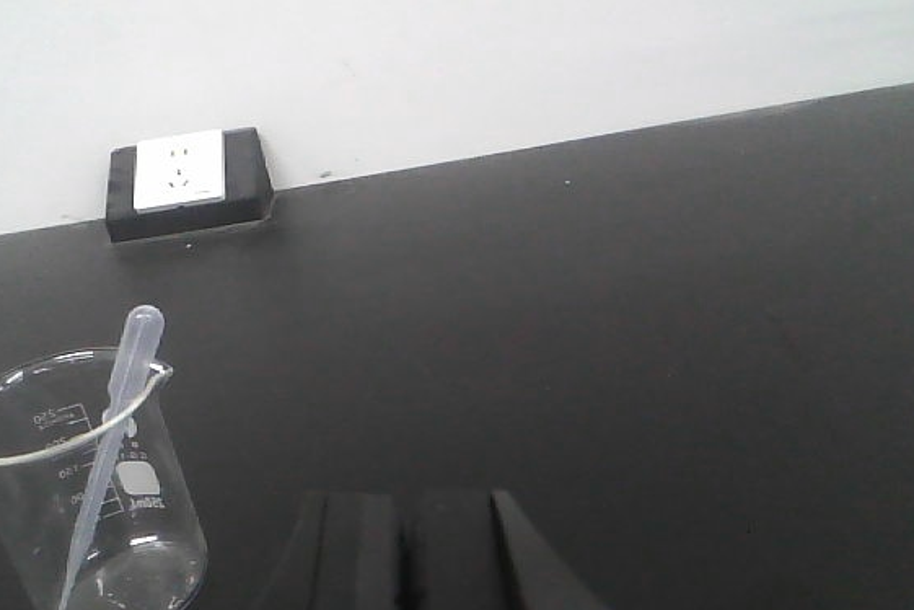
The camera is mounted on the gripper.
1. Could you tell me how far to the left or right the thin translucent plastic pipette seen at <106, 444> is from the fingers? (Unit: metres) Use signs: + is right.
-0.104
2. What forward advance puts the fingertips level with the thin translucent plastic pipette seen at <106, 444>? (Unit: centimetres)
15.2
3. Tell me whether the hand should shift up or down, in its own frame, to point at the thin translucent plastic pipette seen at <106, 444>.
down
